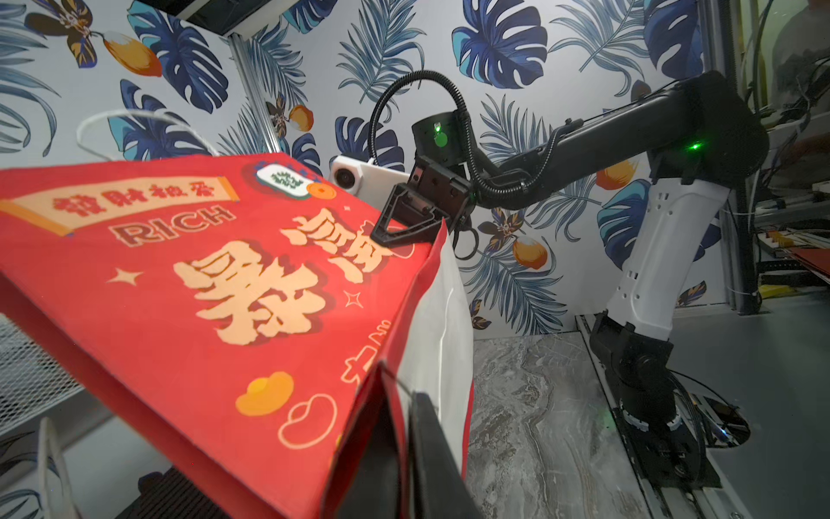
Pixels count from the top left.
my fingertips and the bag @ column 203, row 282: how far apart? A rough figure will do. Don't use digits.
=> Ten centimetres.
